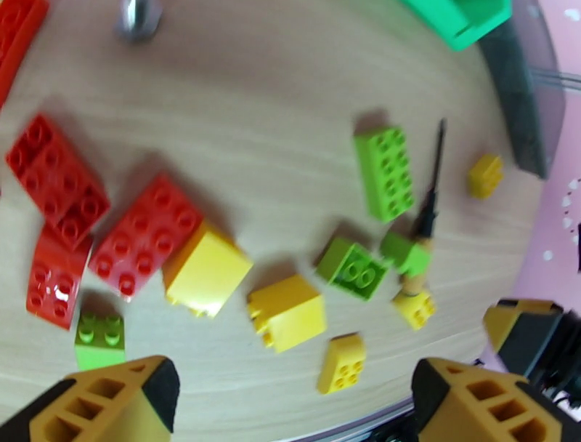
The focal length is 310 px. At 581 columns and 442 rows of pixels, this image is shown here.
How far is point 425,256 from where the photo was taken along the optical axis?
0.229 m

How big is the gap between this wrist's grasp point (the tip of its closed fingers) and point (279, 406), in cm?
20.4

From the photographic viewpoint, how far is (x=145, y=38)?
121 mm

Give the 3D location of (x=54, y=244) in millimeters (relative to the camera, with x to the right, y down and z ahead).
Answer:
(-122, 9, 117)

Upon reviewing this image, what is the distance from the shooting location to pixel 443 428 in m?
0.063

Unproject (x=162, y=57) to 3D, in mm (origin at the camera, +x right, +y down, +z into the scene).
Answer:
(-69, -89, 130)

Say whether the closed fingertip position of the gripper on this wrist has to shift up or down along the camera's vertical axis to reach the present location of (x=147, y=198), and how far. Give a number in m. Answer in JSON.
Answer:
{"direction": "up", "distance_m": 0.062}

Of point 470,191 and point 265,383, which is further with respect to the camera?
point 470,191

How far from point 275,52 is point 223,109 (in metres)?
0.047

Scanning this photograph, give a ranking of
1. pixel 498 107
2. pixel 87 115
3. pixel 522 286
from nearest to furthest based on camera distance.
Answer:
1. pixel 87 115
2. pixel 498 107
3. pixel 522 286

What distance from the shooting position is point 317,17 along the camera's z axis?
0.160 meters

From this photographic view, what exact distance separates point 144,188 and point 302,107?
4.09 inches

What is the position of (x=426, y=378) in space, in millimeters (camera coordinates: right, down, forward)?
(42, 48, 80)

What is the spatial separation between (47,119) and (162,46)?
0.233 ft

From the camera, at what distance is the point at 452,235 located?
0.298 meters

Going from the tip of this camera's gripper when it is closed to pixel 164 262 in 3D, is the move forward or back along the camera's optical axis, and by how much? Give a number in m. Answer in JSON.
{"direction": "forward", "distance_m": 0.069}

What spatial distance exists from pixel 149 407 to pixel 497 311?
230mm

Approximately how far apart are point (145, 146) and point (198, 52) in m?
0.058

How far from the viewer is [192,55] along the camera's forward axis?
137 millimetres

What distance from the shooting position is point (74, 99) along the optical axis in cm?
11.4

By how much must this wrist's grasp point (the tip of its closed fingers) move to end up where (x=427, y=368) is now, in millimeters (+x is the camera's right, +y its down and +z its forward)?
(40, -4, -8)

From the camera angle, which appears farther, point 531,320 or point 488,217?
point 488,217

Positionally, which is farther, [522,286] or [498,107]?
[522,286]

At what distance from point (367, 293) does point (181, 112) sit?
0.178 metres

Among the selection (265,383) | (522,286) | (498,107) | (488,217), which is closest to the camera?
(265,383)

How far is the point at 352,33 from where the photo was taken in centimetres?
17.5

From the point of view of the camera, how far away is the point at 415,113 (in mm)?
222
